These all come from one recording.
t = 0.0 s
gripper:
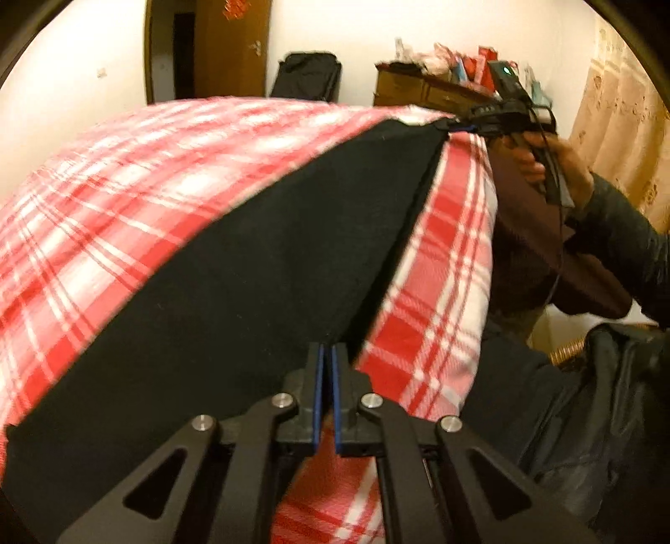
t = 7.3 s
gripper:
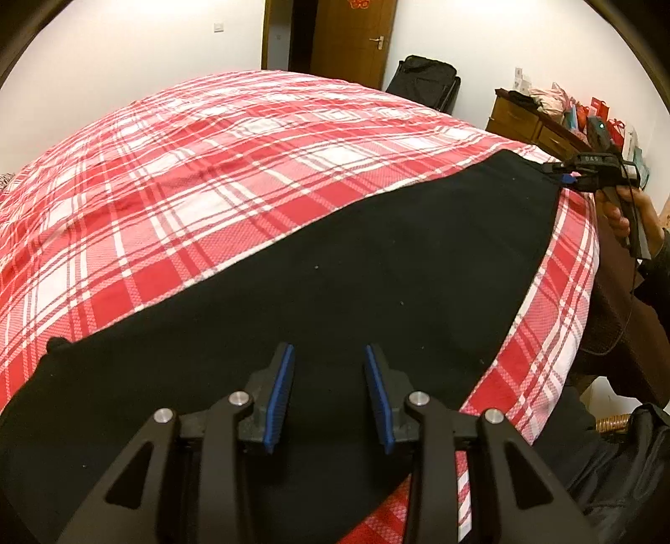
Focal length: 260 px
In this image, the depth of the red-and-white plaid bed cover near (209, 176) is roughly 23.6 cm.
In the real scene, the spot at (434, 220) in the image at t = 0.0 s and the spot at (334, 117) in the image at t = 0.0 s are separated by 37.2 cm, point to point.
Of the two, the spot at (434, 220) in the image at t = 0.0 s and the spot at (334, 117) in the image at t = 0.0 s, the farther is the spot at (334, 117) in the image at t = 0.0 s.
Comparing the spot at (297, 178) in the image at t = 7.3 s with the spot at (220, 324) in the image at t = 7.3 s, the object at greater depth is the spot at (297, 178) in the image at t = 7.3 s.
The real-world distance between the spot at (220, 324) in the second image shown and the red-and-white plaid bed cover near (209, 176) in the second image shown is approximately 19.1 cm.
